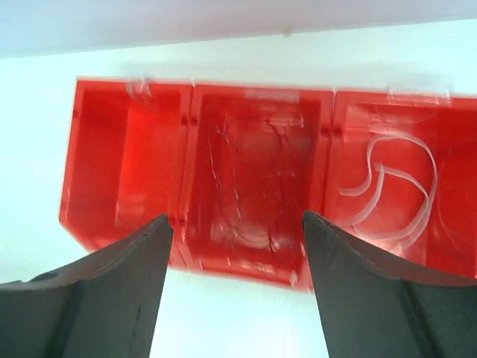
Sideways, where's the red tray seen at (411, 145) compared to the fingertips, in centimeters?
17.2 centimeters to the right
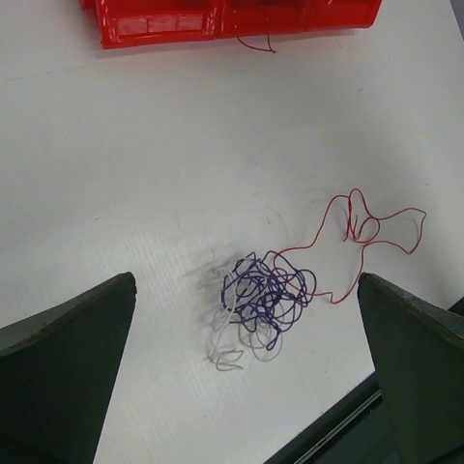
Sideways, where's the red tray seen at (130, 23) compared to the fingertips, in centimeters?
10.9 centimeters to the left
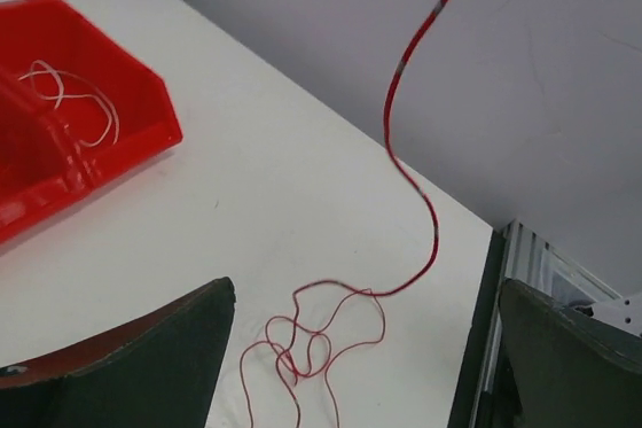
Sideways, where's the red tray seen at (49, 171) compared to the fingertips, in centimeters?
28.1 centimeters to the left
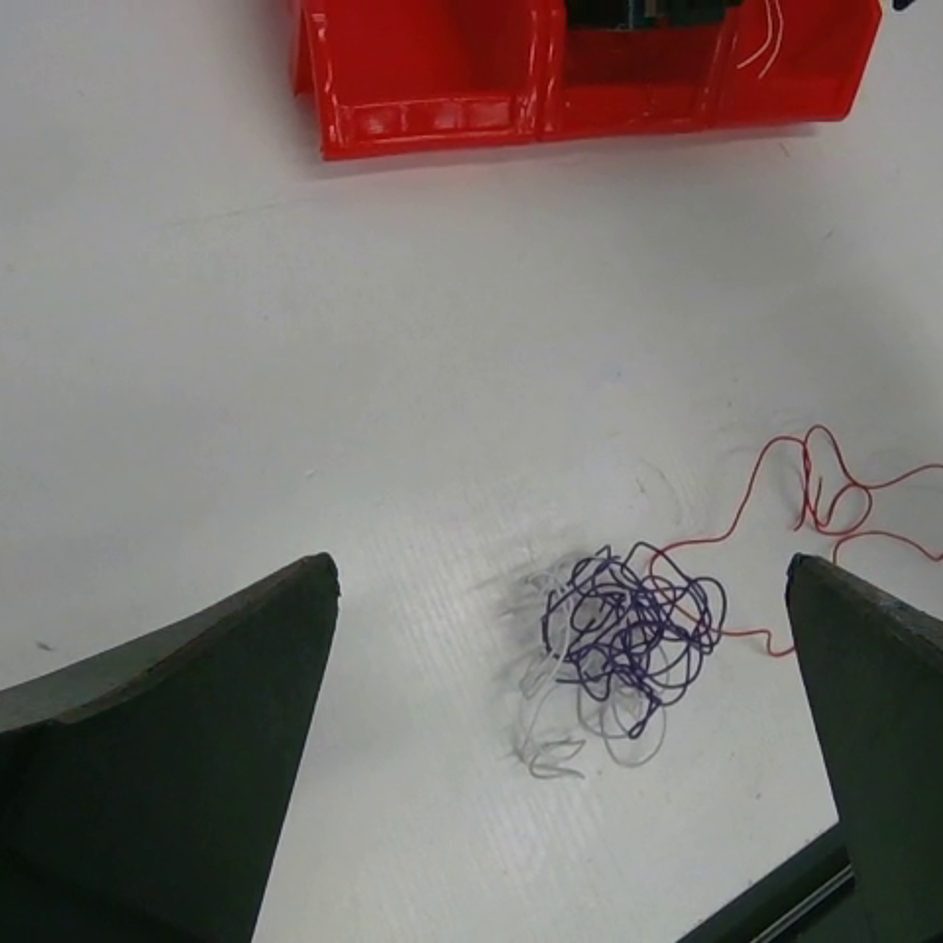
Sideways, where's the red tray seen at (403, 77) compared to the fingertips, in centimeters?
9.3 centimeters to the left
